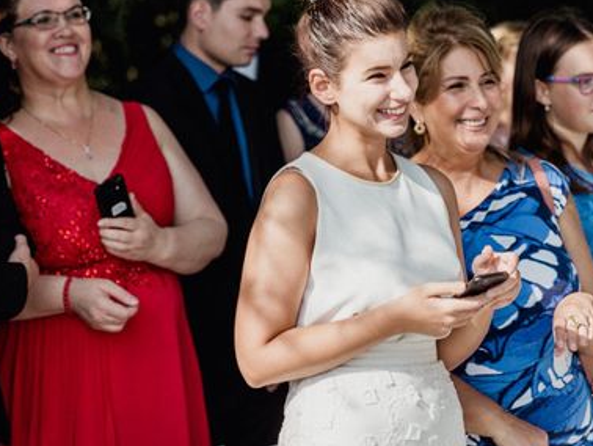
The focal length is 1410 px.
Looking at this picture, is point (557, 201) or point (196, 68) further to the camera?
point (196, 68)

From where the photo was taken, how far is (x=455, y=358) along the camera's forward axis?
128 inches

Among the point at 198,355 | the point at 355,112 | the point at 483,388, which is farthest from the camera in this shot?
the point at 198,355

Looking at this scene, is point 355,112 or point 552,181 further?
point 552,181

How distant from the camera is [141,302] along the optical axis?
4.11 metres

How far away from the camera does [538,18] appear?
14.3 feet

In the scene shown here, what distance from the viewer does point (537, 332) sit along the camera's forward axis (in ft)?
12.1

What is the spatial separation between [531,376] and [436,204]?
721 mm

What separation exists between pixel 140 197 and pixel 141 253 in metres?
0.23

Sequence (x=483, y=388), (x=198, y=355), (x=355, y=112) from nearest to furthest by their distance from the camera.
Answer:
1. (x=355, y=112)
2. (x=483, y=388)
3. (x=198, y=355)

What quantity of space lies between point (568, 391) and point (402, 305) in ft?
3.40

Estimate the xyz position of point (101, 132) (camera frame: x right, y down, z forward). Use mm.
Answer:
(-575, -266, 4188)

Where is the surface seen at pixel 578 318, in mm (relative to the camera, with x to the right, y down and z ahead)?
(719, 243, 3568)

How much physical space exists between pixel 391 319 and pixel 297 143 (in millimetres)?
2145

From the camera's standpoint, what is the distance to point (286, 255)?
117 inches

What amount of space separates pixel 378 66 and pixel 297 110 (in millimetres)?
1852

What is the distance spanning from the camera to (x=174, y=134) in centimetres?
466

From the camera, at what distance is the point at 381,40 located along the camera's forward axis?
3.12 metres

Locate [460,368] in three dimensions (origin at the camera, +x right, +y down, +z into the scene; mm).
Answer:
(433, 384, 3714)

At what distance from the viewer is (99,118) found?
422 centimetres

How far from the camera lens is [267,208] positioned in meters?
3.03

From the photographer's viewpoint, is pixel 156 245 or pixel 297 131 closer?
pixel 156 245

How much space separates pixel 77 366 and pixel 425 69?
1.29 metres
